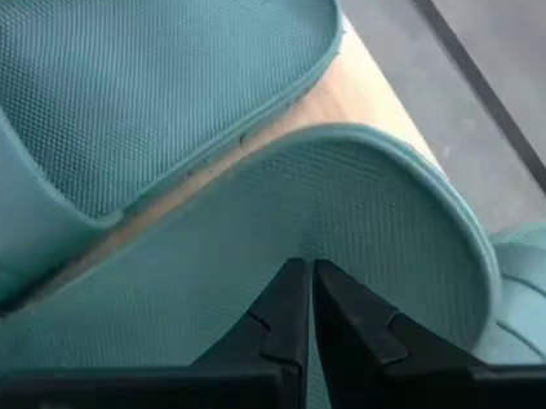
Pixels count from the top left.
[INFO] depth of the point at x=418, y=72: 145.7 cm
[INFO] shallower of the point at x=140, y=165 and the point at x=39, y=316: The point at x=39, y=316
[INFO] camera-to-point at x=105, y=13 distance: 15.5 cm
